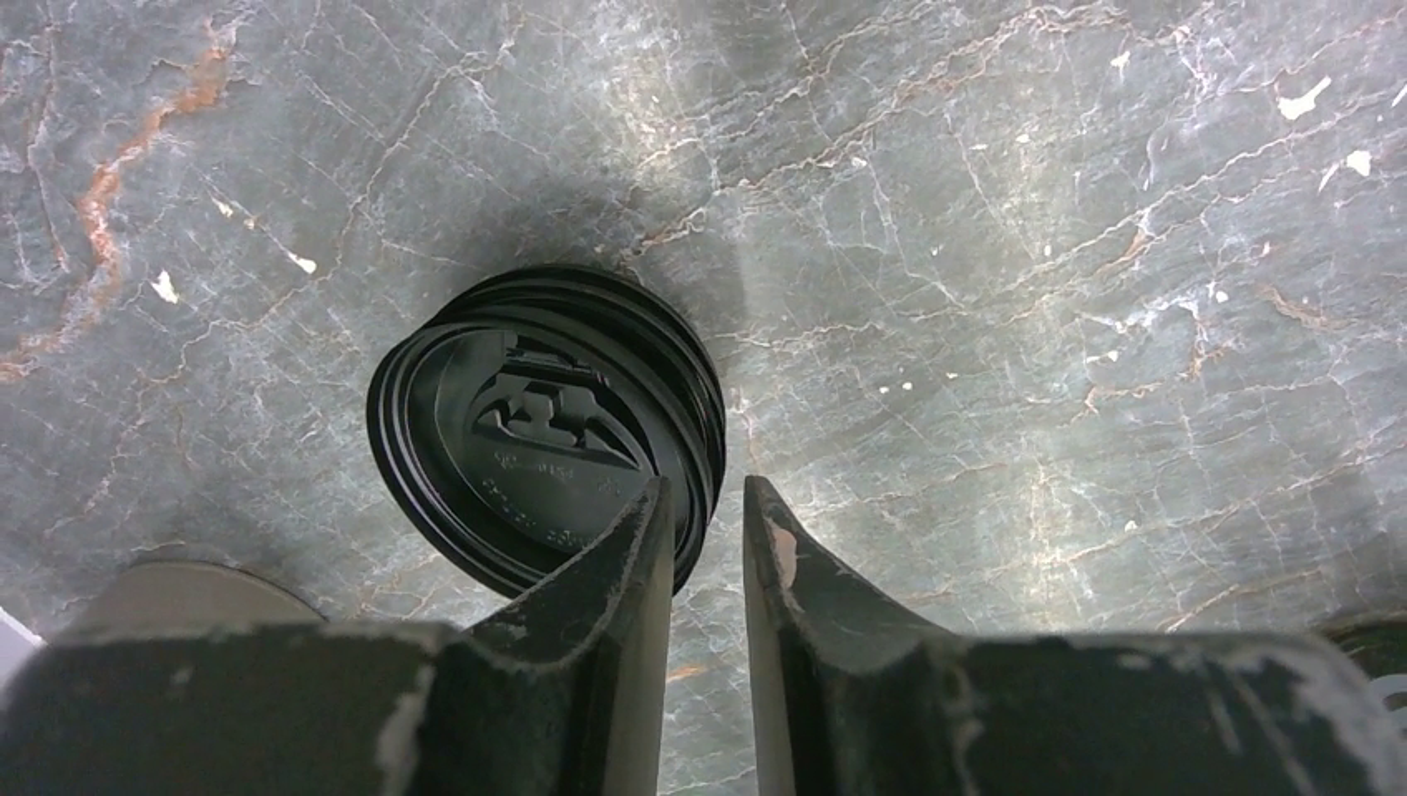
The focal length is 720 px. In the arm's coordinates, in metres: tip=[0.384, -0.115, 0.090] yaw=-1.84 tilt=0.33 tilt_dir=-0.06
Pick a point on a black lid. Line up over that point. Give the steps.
Black lid: pixel (545, 402)
Going straight down, the gripper lands at: (725, 323)
Offset right in the image ≈ -0.043 m
Offset up in the image ≈ -0.001 m
Image right, in the arm's axes = (cos(yaw), sin(yaw)) = (cos(-1.84), sin(-1.84)) = (-0.266, -0.964)
Image up, in the arm's axes = (-sin(yaw), cos(yaw)) = (0.964, -0.266)
Move = offset right · image right + offset up · image up = -0.043 · (-0.266, -0.964) + (-0.001) · (0.964, -0.266) = (0.010, 0.042) m
Goal = tip + move = (0.384, -0.115) + (0.010, 0.042) = (0.394, -0.073) m
Distance to move = √(0.010² + 0.042²) = 0.043 m
Already lined up (within 0.02 m)? 0.043 ≥ 0.02, so no
